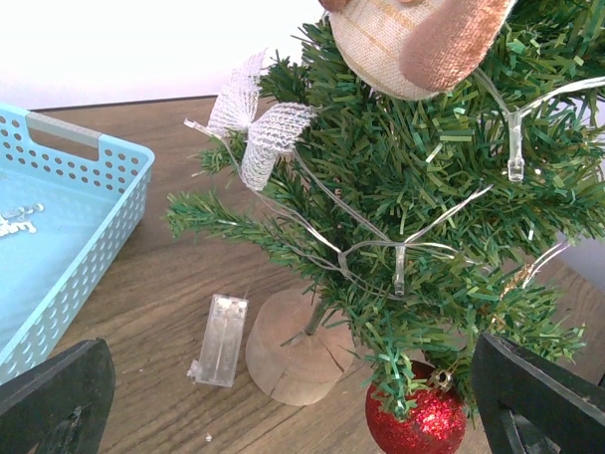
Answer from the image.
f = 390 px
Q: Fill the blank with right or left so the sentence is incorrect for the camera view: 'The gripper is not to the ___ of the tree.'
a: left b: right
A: a
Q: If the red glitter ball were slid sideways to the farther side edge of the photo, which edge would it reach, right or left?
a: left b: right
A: a
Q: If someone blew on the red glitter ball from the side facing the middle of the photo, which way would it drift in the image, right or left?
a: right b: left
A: a
